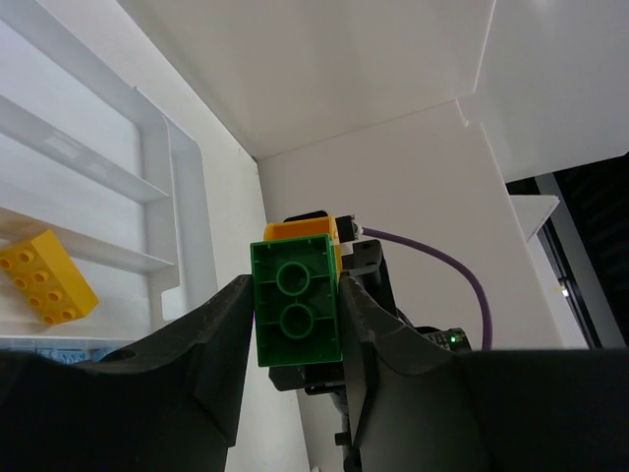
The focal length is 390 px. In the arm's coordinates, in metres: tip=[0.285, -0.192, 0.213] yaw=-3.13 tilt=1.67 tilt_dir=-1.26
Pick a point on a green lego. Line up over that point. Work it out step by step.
Green lego: at (293, 270)
Spot straight below the gripper: left of the picture
Offset right in the picture ≈ -0.005 m, ignoring height (the point only appears right of the landing spot because of the viewpoint)
Offset up in the picture ≈ 0.002 m
Picture right, in the arm's axes = (cos(yaw), sin(yaw)) = (cos(-3.13), sin(-3.13)) = (-1.000, -0.012)
Picture up, in the arm's axes = (-sin(yaw), cos(yaw)) = (0.012, -1.000)
Move = offset right · picture right + offset up · picture up = -0.005 · (-1.000, -0.012) + 0.002 · (0.012, -1.000) = (0.005, -0.002) m
Goal = tip + move = (0.285, -0.192) + (0.005, -0.002) = (0.290, -0.194) m
Length of the move = √(0.005² + (-0.002)²) = 0.005 m
Lined up to begin with (within 0.02 m)? 0.005 < 0.02, so yes
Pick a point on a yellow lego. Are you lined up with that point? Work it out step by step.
Yellow lego: at (37, 265)
Spot straight below the gripper: left of the picture
Offset right in the picture ≈ -0.008 m, ignoring height (the point only appears right of the landing spot because of the viewpoint)
Offset up in the picture ≈ 0.084 m
Picture right, in the arm's axes = (cos(yaw), sin(yaw)) = (cos(-3.13), sin(-3.13)) = (-1.000, -0.012)
Picture up, in the arm's axes = (-sin(yaw), cos(yaw)) = (0.012, -1.000)
Move = offset right · picture right + offset up · picture up = -0.008 · (-1.000, -0.012) + 0.084 · (0.012, -1.000) = (0.009, -0.084) m
Goal = tip + move = (0.285, -0.192) + (0.009, -0.084) = (0.294, -0.276) m
Length of the move = √(0.009² + (-0.084)²) = 0.084 m
Lined up (within 0.02 m)? 0.084 ≥ 0.02, so no
